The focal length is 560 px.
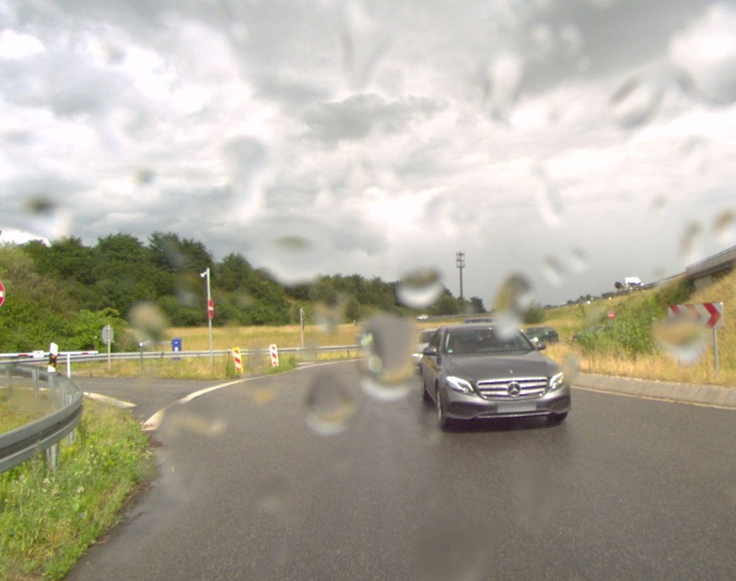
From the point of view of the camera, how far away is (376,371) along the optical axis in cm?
2026

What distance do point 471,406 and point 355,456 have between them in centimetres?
162

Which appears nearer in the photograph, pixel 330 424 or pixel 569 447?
pixel 569 447

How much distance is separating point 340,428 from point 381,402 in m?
2.83

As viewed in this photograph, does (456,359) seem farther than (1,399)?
No

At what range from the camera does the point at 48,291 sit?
43.2 m

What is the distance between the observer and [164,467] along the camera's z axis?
7.28m

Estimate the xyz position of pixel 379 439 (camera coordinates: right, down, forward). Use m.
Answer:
(0.23, 2.15, 7.99)

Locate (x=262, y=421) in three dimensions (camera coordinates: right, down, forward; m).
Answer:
(-1.74, 2.33, 10.05)

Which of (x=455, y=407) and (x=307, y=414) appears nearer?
(x=455, y=407)

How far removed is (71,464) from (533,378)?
5.79m

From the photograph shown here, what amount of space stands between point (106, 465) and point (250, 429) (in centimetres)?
271

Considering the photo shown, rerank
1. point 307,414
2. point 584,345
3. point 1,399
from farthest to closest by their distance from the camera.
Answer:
1. point 584,345
2. point 1,399
3. point 307,414

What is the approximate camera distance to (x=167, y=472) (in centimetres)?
700

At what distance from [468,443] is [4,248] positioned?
1765 inches

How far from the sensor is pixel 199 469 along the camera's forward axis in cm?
708

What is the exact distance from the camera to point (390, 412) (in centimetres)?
1032

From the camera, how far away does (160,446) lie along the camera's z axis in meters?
8.58

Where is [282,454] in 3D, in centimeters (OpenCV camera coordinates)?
(-106, 217, 747)

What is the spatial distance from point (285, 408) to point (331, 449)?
4.04 m

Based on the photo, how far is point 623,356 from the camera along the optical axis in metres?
17.5

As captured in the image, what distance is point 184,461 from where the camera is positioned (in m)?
7.50

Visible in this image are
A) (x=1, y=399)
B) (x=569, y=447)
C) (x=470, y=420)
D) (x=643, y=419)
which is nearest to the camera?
(x=569, y=447)
